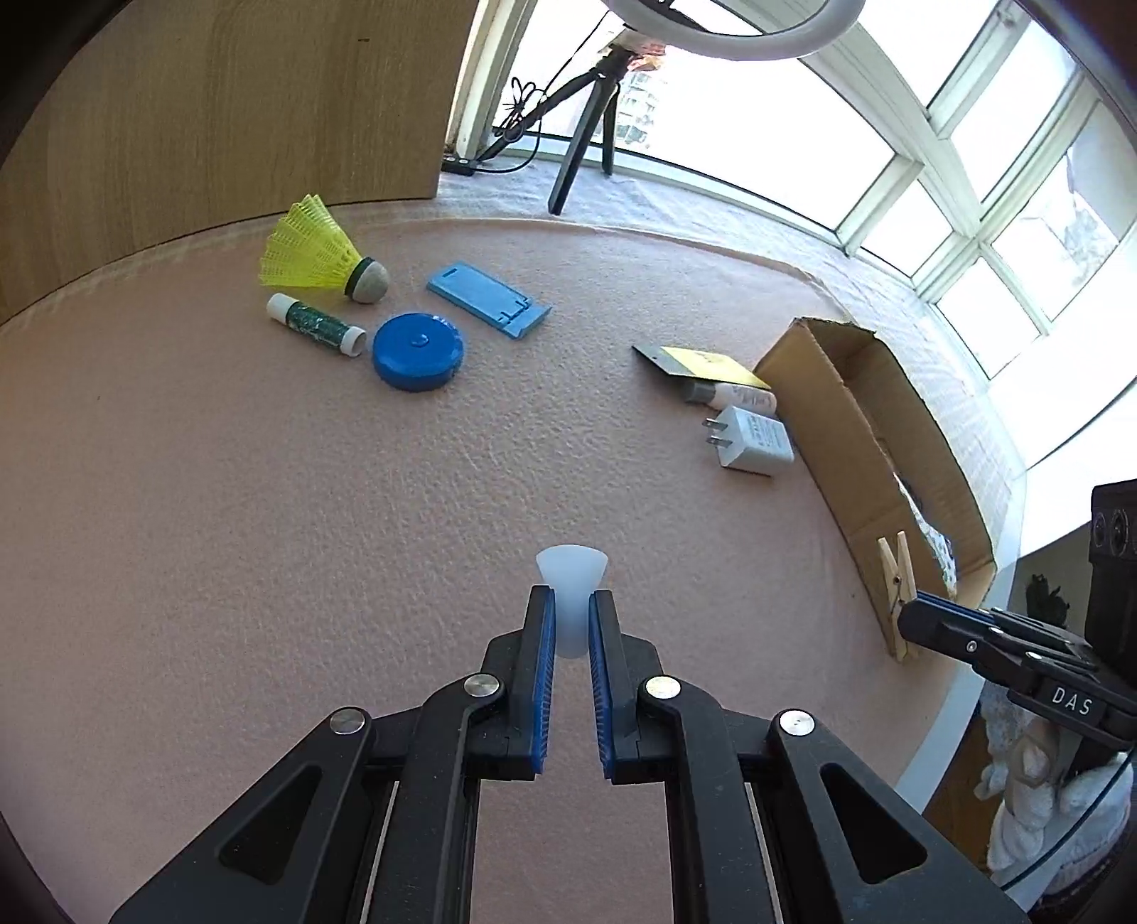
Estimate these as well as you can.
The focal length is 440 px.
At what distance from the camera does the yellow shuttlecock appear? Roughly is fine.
188 mm, roughly.
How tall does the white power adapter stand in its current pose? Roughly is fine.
I'd say 24 mm.
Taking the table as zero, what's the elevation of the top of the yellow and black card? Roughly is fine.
Its top is 18 mm up.
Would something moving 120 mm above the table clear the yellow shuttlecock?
Yes
